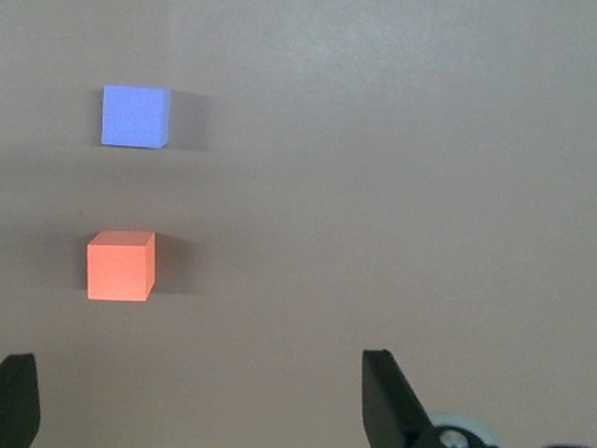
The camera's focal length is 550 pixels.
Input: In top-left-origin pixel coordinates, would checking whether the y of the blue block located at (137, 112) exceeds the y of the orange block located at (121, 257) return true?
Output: no
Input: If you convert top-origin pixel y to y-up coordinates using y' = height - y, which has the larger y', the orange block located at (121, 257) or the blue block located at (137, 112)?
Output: the blue block
